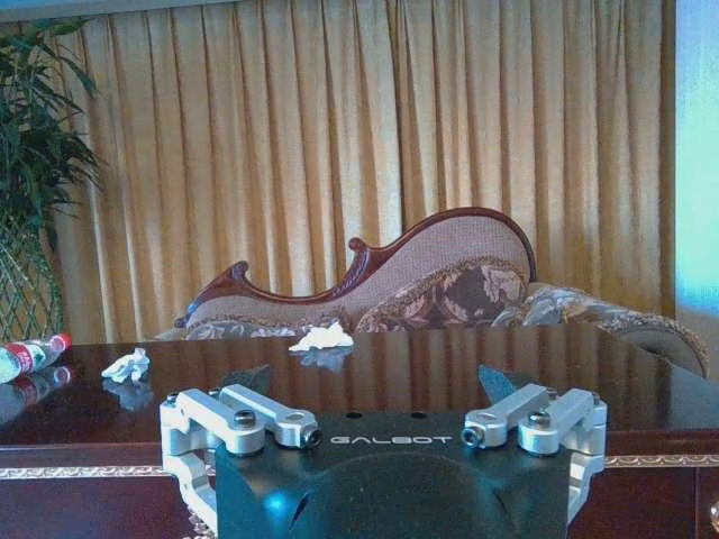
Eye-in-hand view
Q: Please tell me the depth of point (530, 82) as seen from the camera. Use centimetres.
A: 248.5 centimetres
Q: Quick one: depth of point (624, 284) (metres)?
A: 2.561 metres
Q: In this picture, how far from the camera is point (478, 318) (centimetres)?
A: 173.7 centimetres
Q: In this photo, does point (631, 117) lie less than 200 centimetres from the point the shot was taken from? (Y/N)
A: N
